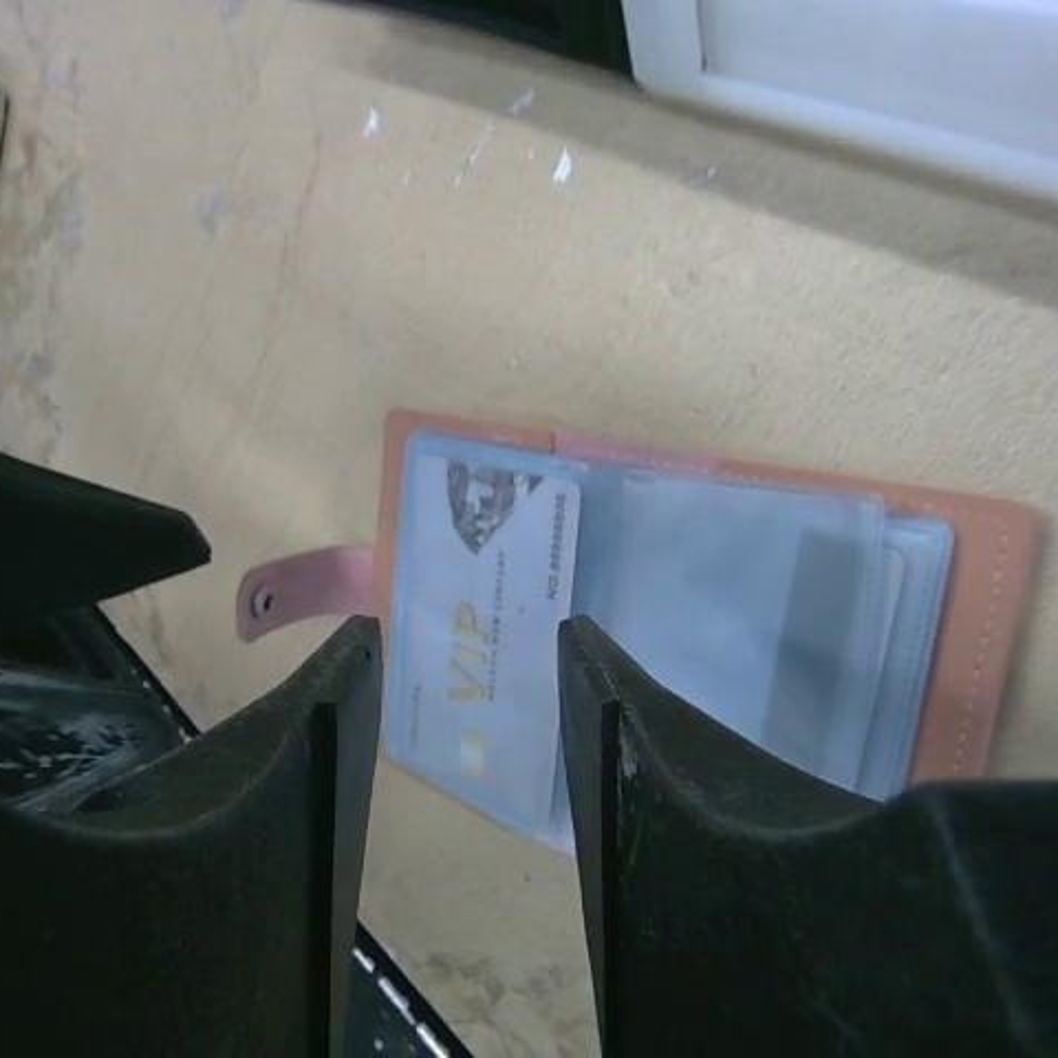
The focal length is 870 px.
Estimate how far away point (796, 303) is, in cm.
17.0
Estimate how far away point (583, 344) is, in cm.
20.4
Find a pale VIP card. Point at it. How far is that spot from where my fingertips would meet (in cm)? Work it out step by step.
Where the fingertips would meet: pixel (468, 632), depth ≈ 15.0 cm
Pale VIP card: pixel (492, 527), depth ≈ 21.3 cm
Forward = object depth - fingertip depth = 21.3 - 15.0 = 6.3 cm
Right of the fingertips ≈ 0.5 cm
Down from the fingertips ≈ -1.9 cm
Total distance = √(forward² + right² + down²) = √(6.3² + 0.5² + (-1.9)²) = 6.6 cm
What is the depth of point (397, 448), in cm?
24.8
